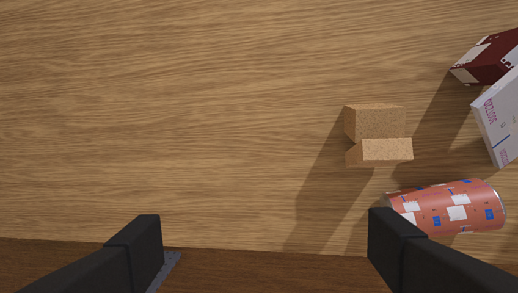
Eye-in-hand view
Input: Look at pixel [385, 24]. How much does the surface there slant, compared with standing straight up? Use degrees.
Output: 90 deg
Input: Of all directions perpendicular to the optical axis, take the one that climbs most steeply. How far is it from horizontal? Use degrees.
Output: 17 deg
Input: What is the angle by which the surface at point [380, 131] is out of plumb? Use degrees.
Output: 90 deg
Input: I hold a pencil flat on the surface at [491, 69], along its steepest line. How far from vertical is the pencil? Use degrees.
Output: 0 deg
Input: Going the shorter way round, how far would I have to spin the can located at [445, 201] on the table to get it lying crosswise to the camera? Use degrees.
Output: 16 deg
